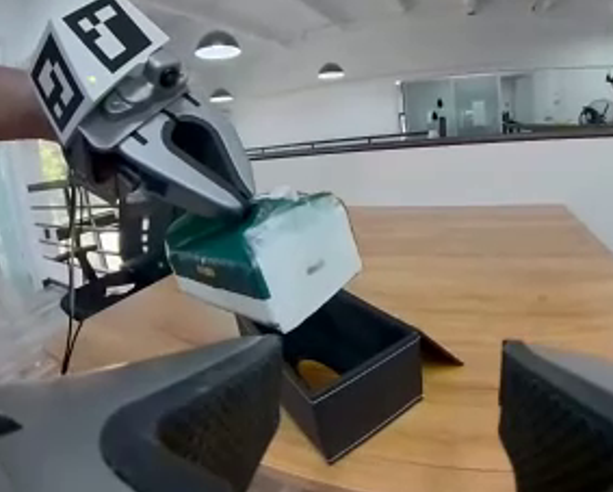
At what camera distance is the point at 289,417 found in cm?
36.9

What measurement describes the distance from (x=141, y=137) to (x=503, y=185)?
110.7 cm

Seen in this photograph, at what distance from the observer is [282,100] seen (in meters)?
6.341

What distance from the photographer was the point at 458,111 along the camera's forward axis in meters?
5.142

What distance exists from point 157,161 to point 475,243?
0.719 meters

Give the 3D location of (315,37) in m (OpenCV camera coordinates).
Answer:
(-0.006, -4.040, 5.715)

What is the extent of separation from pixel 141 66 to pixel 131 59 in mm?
12

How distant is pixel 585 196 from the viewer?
84.9 centimetres

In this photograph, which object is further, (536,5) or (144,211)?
(536,5)

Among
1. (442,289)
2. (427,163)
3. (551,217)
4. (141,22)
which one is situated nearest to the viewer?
(141,22)

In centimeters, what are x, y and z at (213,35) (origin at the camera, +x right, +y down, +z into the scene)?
(-116.3, -227.0, 328.5)

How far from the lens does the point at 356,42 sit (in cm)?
539.2

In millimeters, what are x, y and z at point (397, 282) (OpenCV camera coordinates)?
(174, 75, 630)

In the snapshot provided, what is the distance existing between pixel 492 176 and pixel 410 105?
17.167 feet

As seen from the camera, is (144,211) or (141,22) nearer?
(141,22)

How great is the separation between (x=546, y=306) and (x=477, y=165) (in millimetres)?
725

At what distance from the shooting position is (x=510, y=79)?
14.722ft

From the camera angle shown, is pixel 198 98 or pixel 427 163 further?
pixel 427 163

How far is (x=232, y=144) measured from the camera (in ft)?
0.893

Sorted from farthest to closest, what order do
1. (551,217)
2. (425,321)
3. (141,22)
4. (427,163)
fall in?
(427,163), (551,217), (425,321), (141,22)

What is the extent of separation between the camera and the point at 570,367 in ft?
0.201

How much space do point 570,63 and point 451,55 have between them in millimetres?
2213

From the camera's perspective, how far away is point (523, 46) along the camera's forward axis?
414.5 centimetres
